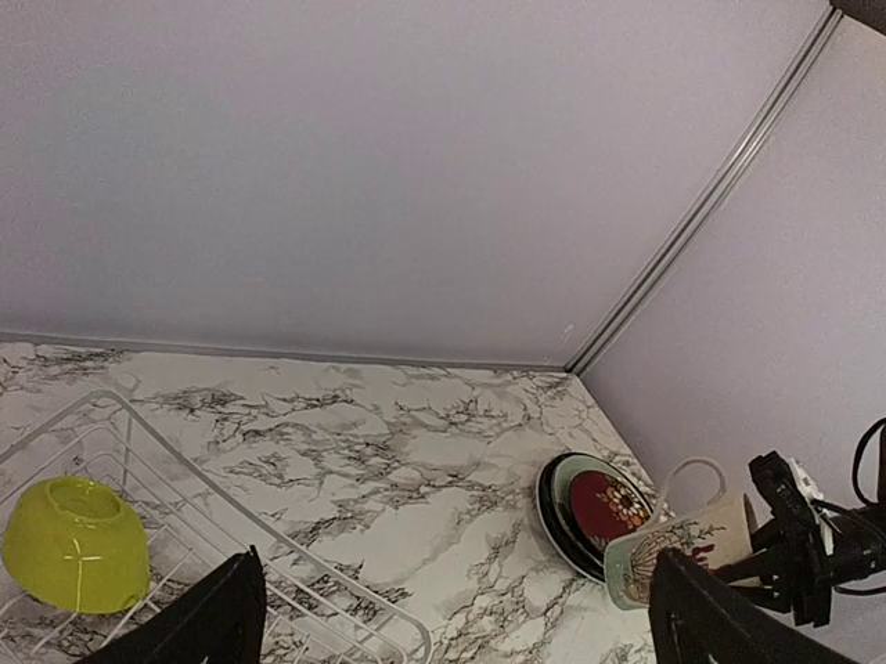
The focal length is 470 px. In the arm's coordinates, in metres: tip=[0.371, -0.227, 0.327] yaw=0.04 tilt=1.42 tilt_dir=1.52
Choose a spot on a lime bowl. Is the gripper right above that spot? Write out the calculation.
Lime bowl: at (76, 544)
Where the gripper would land: below the image
Error right in the image ≈ -0.140 m
Error up in the image ≈ 0.050 m
Image right, in the arm's axes = (cos(yaw), sin(yaw)) = (cos(0.04), sin(0.04)) = (0.999, 0.040)
Image up, in the arm's axes = (-sin(yaw), cos(yaw)) = (-0.040, 0.999)
Move = error right × image right + error up × image up = -0.140 × (0.999, 0.040) + 0.050 × (-0.040, 0.999) = (-0.142, 0.044) m
New position = tip + move = (0.371, -0.227) + (-0.142, 0.044) = (0.229, -0.183) m
Distance to move = √((-0.142)² + 0.044²) = 0.149 m
Lined up (within 0.02 m)? 0.149 ≥ 0.02, so no
